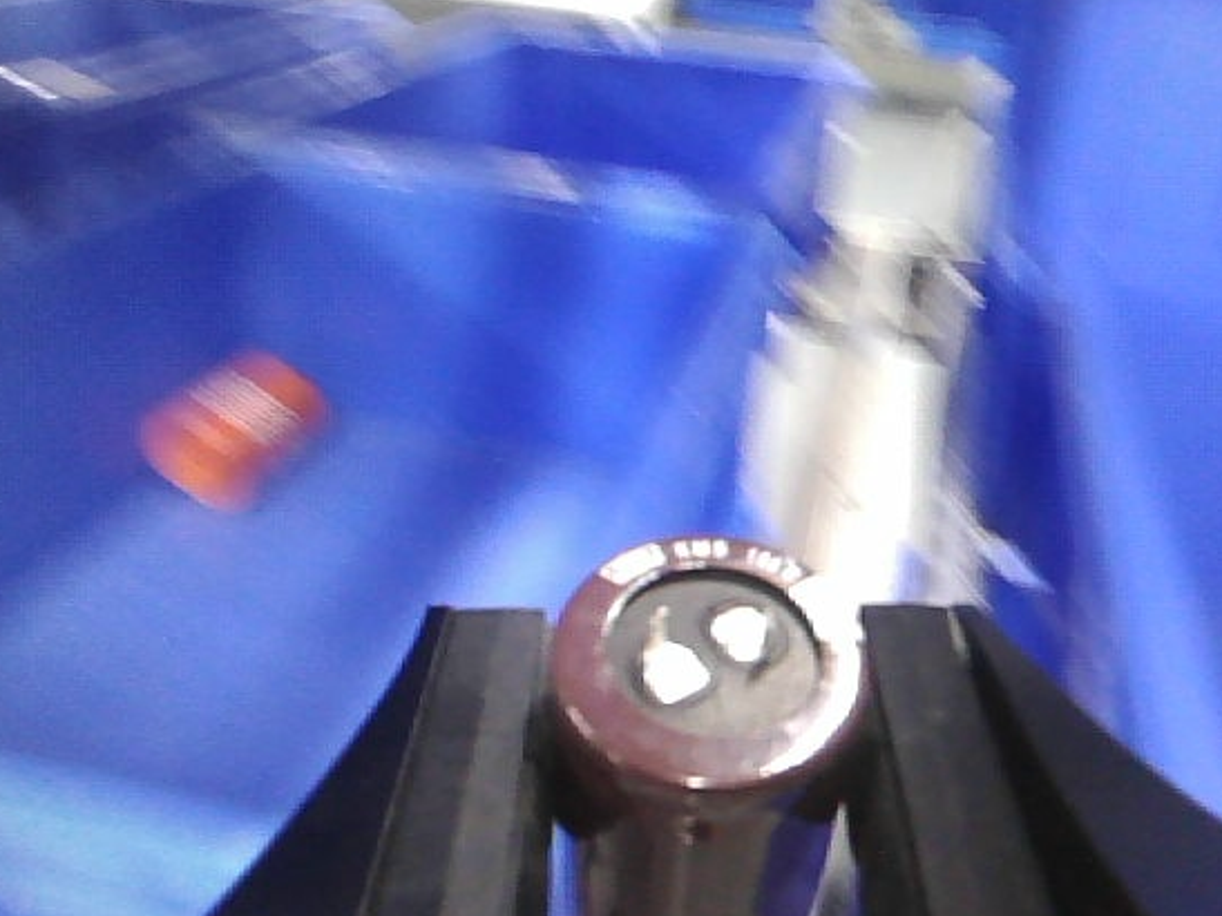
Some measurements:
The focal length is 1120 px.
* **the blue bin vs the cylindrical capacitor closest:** the cylindrical capacitor
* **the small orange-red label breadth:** 6 centimeters
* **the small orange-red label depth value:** 59 centimeters
